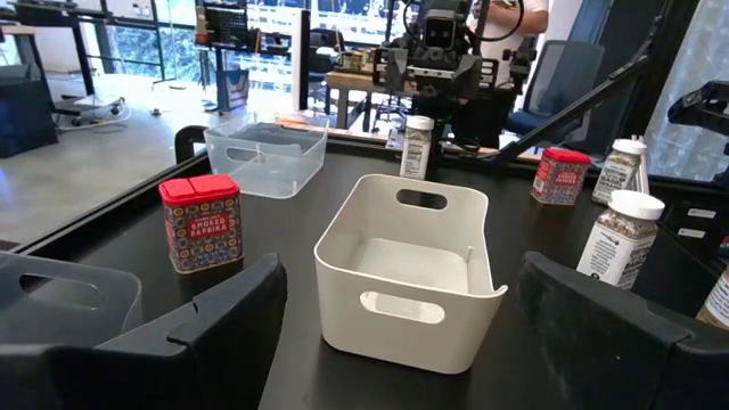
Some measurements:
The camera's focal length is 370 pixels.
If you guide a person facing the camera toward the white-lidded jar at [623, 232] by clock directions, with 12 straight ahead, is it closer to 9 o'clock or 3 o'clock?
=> 9 o'clock
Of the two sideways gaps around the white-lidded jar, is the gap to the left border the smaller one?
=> no
